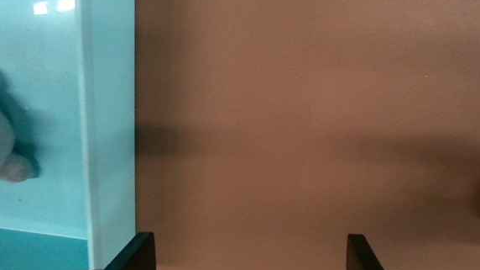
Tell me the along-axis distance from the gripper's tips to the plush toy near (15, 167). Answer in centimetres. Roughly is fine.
about 17 cm
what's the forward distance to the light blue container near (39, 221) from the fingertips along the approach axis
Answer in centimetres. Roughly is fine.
about 20 cm
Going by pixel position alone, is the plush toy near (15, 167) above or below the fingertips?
above
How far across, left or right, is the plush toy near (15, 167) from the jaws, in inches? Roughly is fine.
left by 10 in
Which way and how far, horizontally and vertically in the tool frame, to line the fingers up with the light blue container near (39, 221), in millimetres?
left by 257 mm, then down by 63 mm
